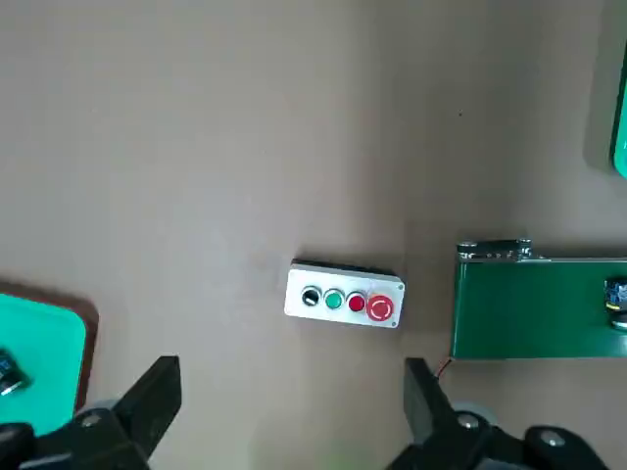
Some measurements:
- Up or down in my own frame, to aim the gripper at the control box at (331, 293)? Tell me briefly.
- Shift down.
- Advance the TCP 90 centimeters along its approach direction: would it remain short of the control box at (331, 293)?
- No.
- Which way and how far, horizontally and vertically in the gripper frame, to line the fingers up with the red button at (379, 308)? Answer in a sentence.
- The gripper should go 9.3 centimeters to the right and 9.4 centimeters down.
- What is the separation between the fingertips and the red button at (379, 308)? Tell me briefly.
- That's about 39.6 centimeters.
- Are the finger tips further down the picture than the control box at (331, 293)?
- Yes.
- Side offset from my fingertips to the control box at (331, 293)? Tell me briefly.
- Should be 2.5 centimeters to the right.
